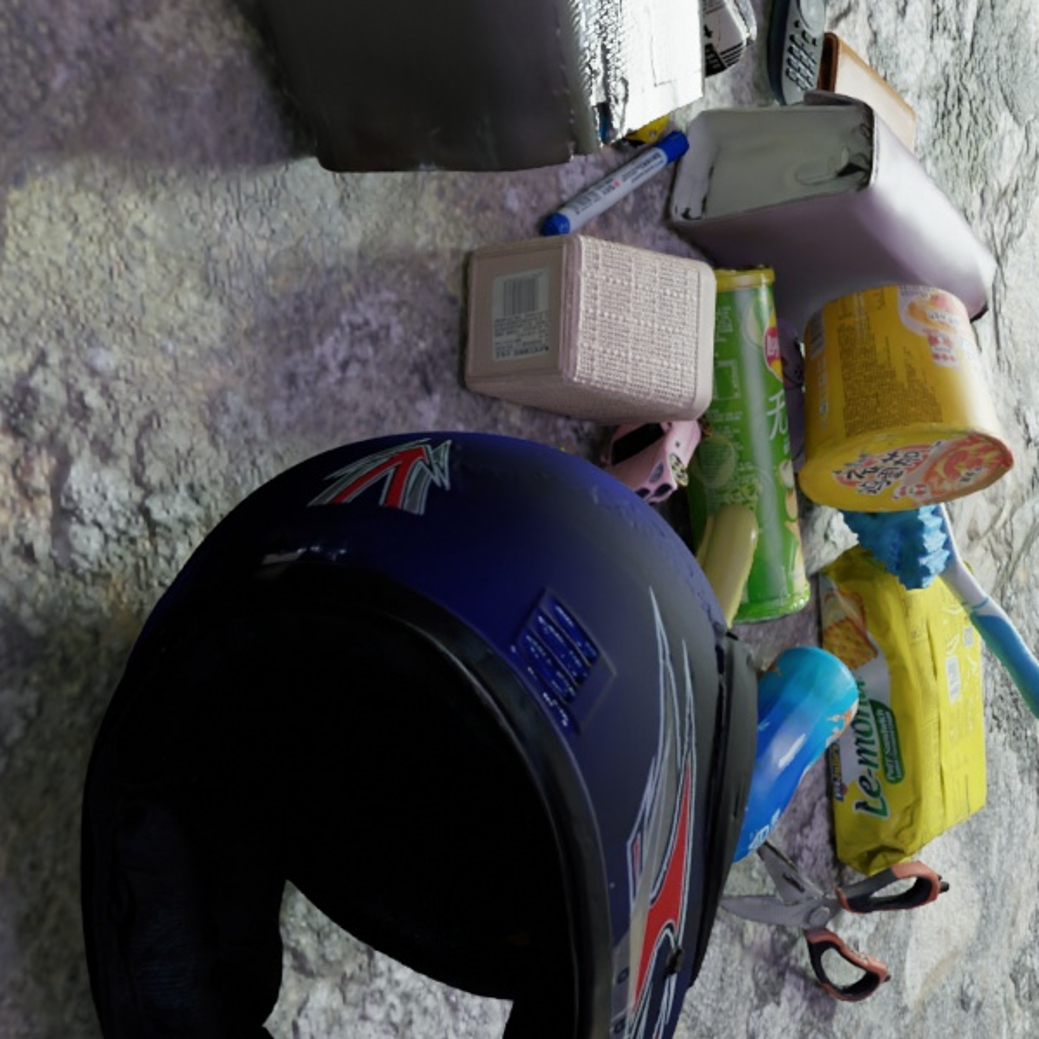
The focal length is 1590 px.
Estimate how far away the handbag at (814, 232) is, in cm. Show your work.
Edge pixels: (668, 223), (968, 223)
Actual size across the line of sight ≈ 19.5 cm
Apparent size = 968 - 668 = 300 px
Depth = focal length × actual size / apparent size = 1590 × 19.5 / 300 = 103.3 cm
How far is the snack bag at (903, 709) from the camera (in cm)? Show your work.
Edge pixels: (853, 545), (872, 873)
Actual size across the line of sight ≈ 24.6 cm
Apparent size = √((872 - 853)² + (873 - 545)²) = 329 px
Depth = focal length × actual size / apparent size = 1590 × 24.6 / 329 = 118.9 cm
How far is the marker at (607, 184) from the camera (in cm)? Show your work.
Edge pixels: (541, 235), (687, 137)
Actual size across the line of sight ≈ 10.3 cm
Apparent size = √((687 - 541)² + (235 - 137)²) = 176 px
Depth = focal length × actual size / apparent size = 1590 × 10.3 / 176 = 93.1 cm
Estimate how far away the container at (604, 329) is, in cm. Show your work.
Edge pixels: (463, 329), (714, 329)
Actual size across the line of sight ≈ 13.4 cm
Apparent size = 714 - 463 = 251 px
Depth = focal length × actual size / apparent size = 1590 × 13.4 / 251 = 84.9 cm
